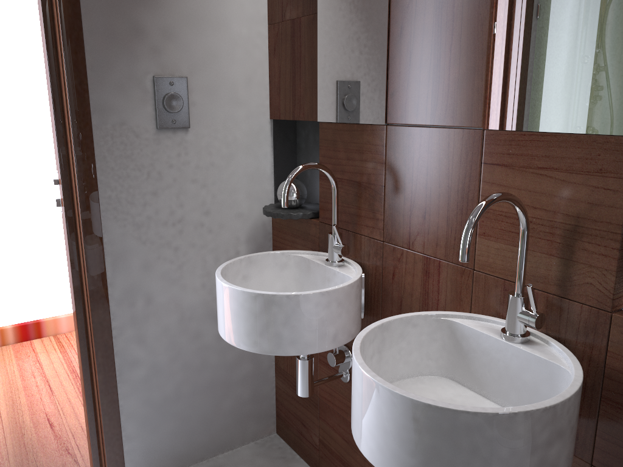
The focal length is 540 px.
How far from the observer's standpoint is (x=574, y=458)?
1.09 m

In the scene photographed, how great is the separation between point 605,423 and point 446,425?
39cm

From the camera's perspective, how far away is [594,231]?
0.99 metres

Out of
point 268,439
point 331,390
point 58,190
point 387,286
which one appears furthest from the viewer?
point 58,190

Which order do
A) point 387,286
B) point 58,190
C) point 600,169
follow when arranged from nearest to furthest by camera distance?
point 600,169, point 387,286, point 58,190

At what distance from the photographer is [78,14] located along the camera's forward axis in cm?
153

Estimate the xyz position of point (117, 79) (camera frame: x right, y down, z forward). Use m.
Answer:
(-0.58, -0.46, 1.62)

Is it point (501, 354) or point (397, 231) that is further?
point (397, 231)

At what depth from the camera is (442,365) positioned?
123cm

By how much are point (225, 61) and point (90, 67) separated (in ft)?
1.42

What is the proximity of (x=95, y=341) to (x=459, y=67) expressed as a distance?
1361 millimetres

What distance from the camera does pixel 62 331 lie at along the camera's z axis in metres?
3.19

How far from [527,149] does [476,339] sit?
0.41 metres

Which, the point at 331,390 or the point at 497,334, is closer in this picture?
the point at 497,334

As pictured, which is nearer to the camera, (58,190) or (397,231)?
(397,231)

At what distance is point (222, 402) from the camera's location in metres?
2.05

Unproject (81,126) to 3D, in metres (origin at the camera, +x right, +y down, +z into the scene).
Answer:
(-0.68, -0.32, 1.59)

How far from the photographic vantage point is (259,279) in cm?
171

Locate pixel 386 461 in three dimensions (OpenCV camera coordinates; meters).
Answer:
(0.13, 0.39, 0.93)

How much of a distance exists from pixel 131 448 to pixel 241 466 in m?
0.41

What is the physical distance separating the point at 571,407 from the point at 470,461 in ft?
0.63

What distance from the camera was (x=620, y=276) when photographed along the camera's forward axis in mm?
976

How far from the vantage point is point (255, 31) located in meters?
1.84
